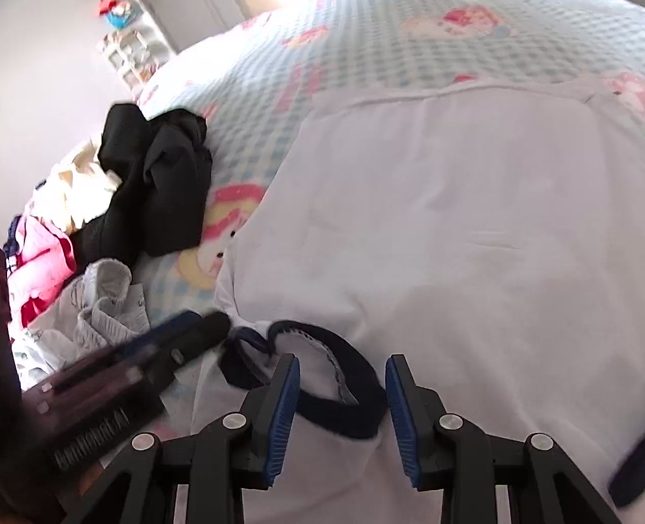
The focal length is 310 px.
the point at (219,117) observed depth: 477 mm
depth margin the point at (405,171) over the navy neckband at (341,409): 100 mm
camera-nearest of the point at (224,203) and the point at (601,283): The point at (601,283)
